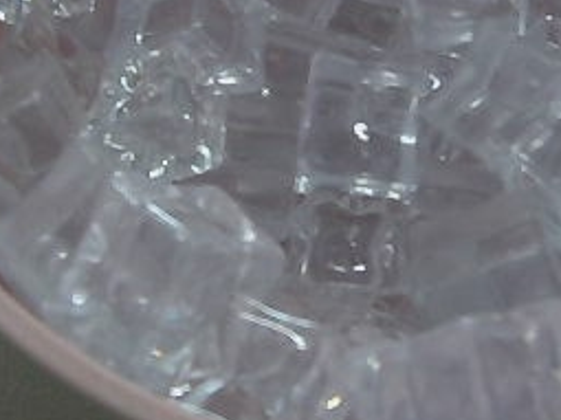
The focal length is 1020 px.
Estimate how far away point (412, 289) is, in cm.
17.8
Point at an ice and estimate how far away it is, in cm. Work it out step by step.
Pixel: (359, 106)
Edge pixels: (302, 121), (416, 129)
Size in pixels = √((416 − 302)² + (129 − 121)²) = 114 px
Real size ≈ 2.2 cm
Depth = focal length × real size ÷ size in pixels = 1020 × 2.2 ÷ 114 = 19.7 cm
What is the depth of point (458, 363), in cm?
13.3
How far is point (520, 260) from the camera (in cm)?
17.5
